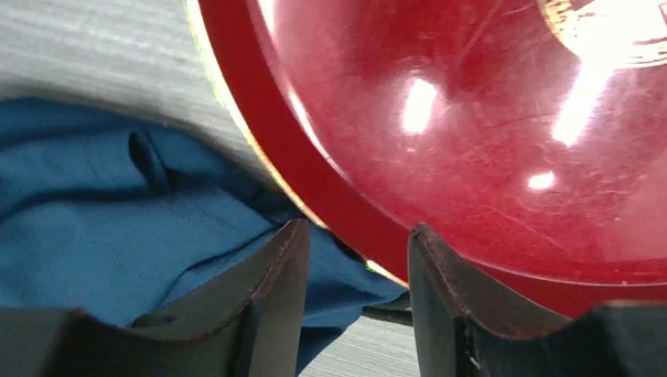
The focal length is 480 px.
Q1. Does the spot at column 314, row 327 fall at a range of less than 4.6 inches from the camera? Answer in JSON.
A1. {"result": false}

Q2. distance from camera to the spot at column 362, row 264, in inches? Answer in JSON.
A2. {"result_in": 8.3}

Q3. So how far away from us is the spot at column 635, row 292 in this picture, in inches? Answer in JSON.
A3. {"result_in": 8.1}

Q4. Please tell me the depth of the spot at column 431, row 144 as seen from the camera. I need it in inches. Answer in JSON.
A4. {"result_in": 7.8}

